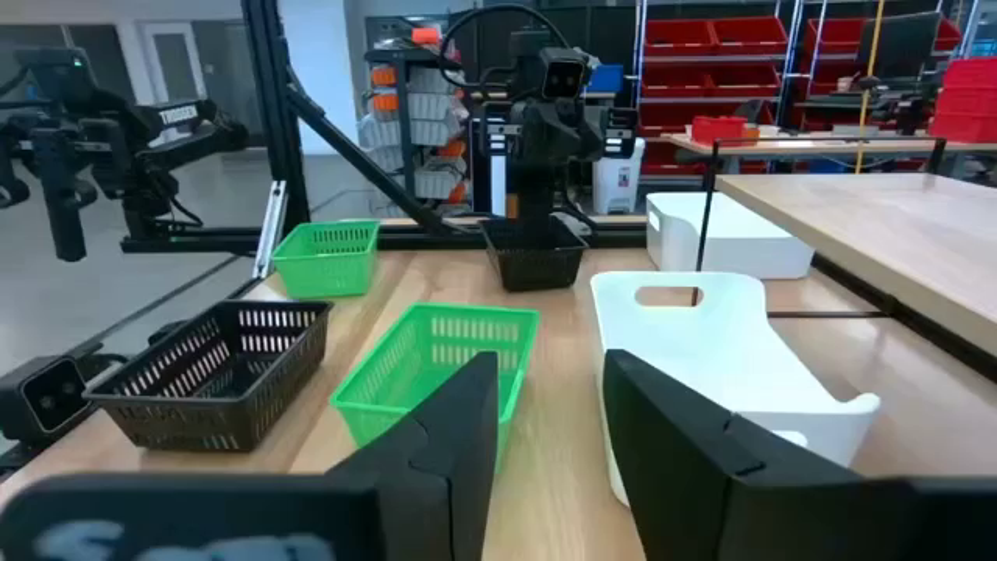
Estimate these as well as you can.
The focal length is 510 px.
How big is the gap between the gripper tips and the black basket near (212, 402)? A rough figure will do. Say it as you would aloud. two hundred eighty-seven millimetres
Estimate how much forward motion is left before the fingertips draw level with the white basket near (711, 343). A rough figure will do. Say it as you would aloud. two hundred eighty-five millimetres
I'm aiming for the white basket near (711, 343): left or right from here? right
